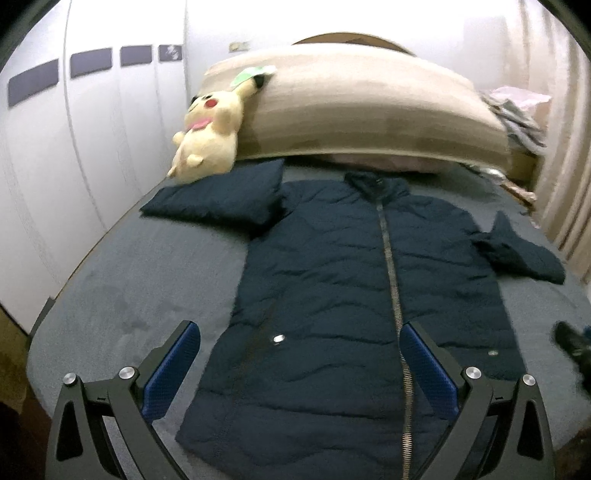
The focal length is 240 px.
Comparing pixel <348, 321> with pixel <465, 90>, the nearer to the camera is pixel <348, 321>.
As far as I can tell, pixel <196, 197> is 47.9 cm from the camera.
The estimated depth of pixel <447, 294> from the camera is 32.2 cm.
